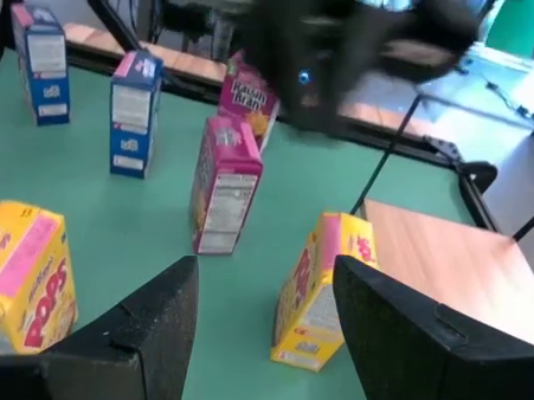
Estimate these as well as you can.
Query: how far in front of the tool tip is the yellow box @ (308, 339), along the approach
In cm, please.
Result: 15.0
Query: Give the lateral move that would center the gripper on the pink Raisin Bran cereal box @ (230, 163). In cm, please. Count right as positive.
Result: -2.0
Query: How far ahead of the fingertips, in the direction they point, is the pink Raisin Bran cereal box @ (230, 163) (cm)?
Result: 21.9
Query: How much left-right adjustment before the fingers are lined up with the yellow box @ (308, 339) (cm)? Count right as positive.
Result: 4.2
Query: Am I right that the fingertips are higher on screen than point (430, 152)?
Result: no
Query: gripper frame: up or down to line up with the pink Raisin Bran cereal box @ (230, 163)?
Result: down
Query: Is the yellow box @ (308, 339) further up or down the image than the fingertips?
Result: down
